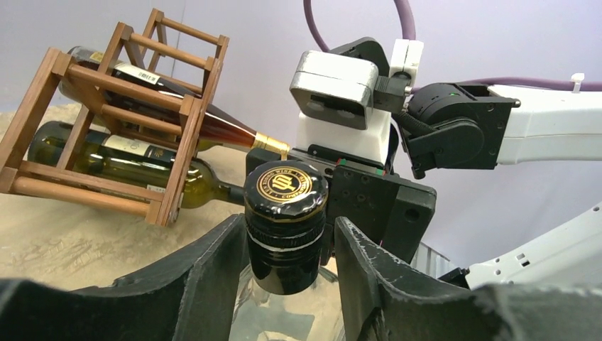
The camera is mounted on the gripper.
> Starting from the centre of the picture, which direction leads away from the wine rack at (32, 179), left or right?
right
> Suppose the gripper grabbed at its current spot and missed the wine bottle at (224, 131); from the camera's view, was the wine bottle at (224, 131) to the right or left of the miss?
left
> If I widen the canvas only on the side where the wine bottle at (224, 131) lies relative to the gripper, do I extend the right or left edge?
left
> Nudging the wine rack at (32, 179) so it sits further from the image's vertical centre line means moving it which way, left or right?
left
